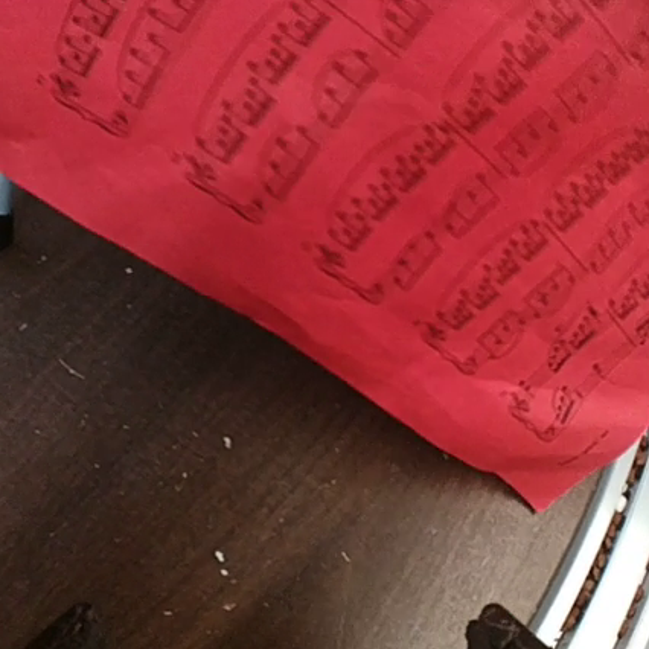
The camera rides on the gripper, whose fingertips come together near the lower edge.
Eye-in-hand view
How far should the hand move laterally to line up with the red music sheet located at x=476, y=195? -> Measured sideways from the fingers, the position of the red music sheet is 5.5 cm to the right.
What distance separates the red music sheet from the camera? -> From the lens, the red music sheet is about 13.5 cm away.
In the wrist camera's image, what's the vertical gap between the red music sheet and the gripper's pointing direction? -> In the tool frame, the red music sheet's up/down displacement from the approach line is 7.7 cm up.
